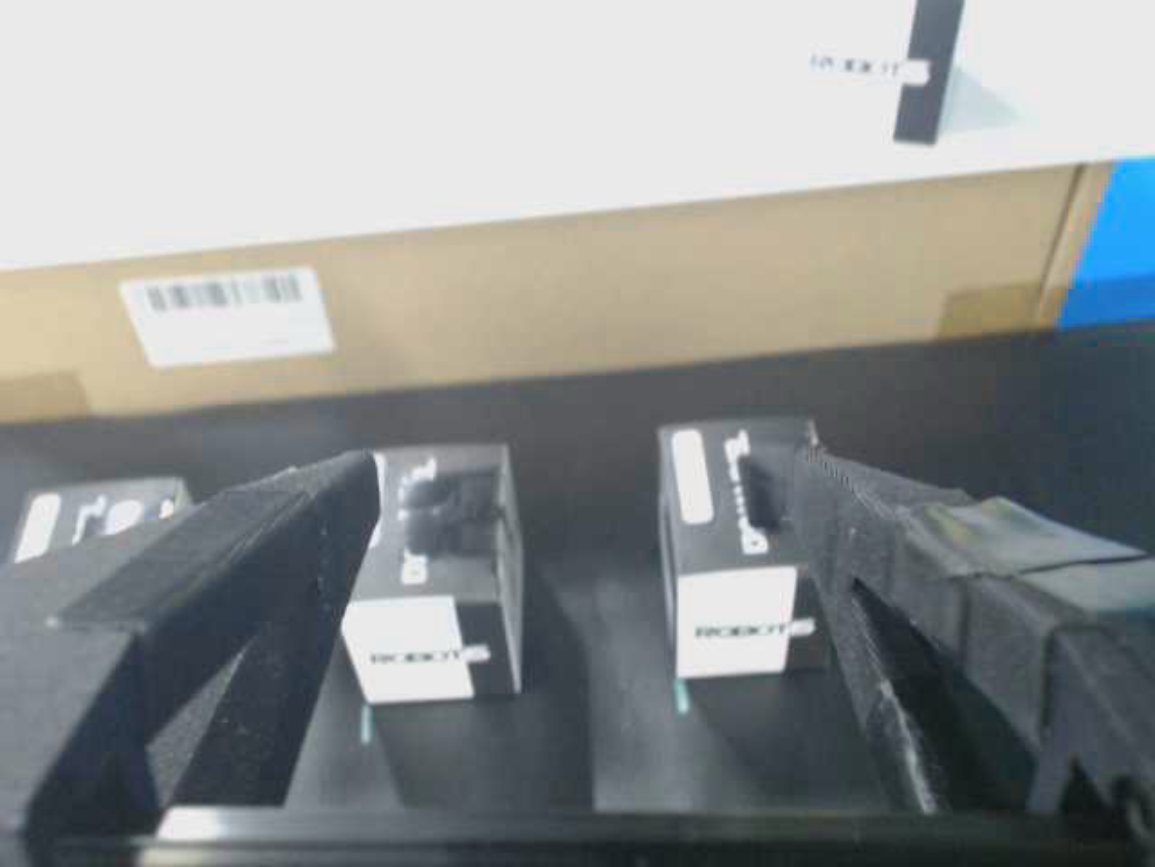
longest dimension the barcode label at (x=246, y=315)
Answer in millimetres. Roughly is fine.
=> 69
For this image, determine the depth of the barcode label at (x=246, y=315). Answer in millimetres. Roughly is fine.
=> 431
